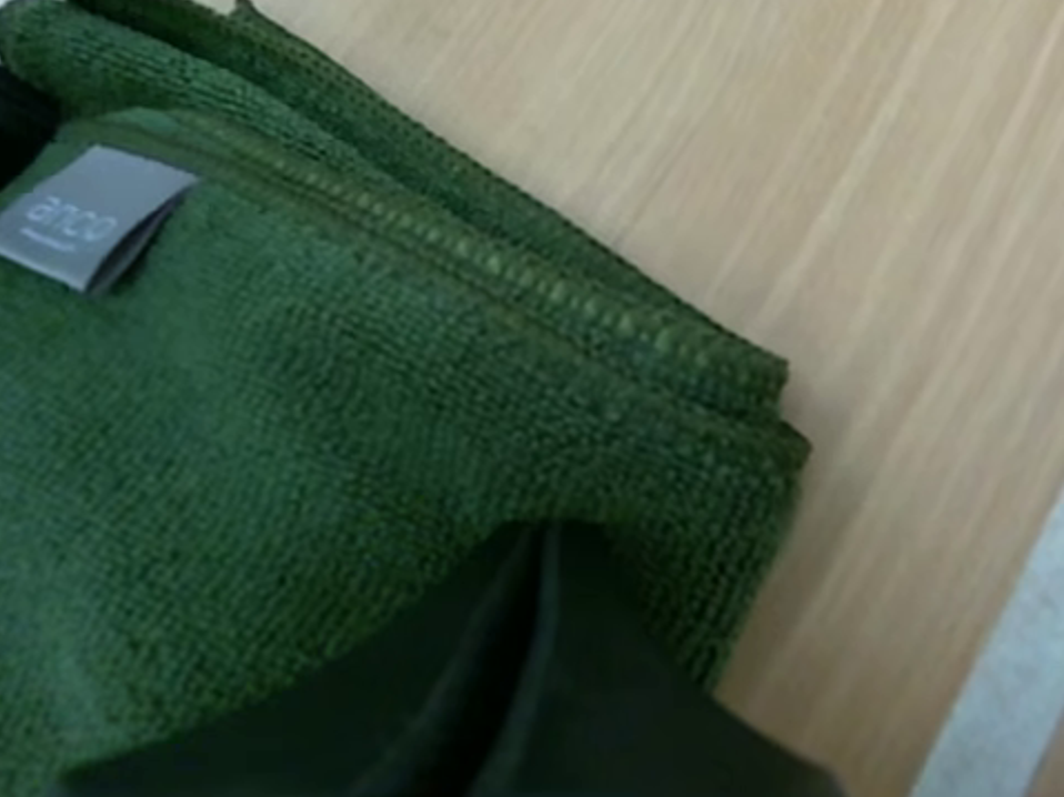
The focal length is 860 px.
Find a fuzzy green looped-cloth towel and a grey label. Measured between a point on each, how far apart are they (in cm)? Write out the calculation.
Fuzzy green looped-cloth towel: at (363, 360), depth ≈ 11.2 cm
Grey label: at (83, 227), depth ≈ 12.5 cm
Gap across the image ≈ 4.9 cm
Depth gap = 12.5 - 11.2 = 1.3 cm
Straight-line distance = sqrt(gap across the image^2 + depth gap^2) = sqrt(4.9^2 + 1.3^2) = 5.1 cm
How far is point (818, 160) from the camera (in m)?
0.15
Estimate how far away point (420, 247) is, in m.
0.12
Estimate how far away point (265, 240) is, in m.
0.12
